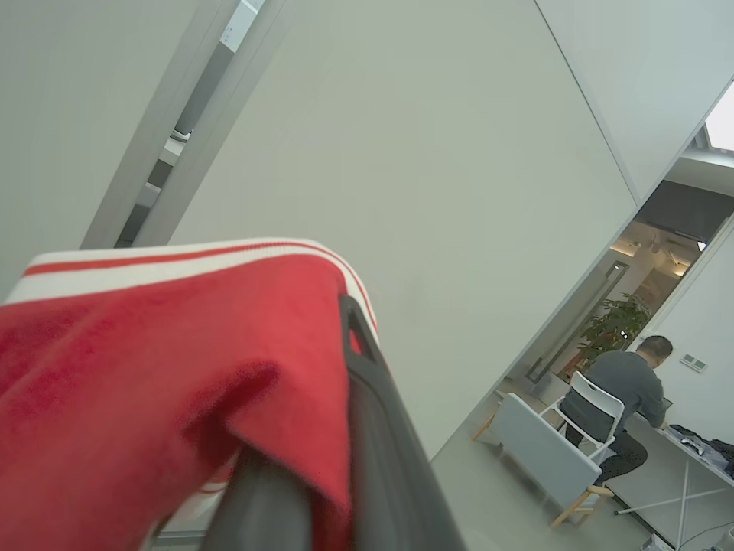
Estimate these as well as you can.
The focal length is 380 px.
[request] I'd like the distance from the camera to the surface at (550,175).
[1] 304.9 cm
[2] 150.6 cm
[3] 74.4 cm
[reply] [3] 74.4 cm
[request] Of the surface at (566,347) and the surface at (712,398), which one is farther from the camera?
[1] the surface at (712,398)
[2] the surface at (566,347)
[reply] [2] the surface at (566,347)
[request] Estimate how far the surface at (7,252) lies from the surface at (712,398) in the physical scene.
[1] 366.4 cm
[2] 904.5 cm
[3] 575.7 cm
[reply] [1] 366.4 cm
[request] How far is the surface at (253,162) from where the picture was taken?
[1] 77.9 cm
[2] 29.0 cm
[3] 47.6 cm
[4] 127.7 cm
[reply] [3] 47.6 cm
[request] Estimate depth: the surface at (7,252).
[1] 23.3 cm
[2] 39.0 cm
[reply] [2] 39.0 cm
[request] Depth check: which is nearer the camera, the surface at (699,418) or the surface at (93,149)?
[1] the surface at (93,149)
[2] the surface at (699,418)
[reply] [1] the surface at (93,149)
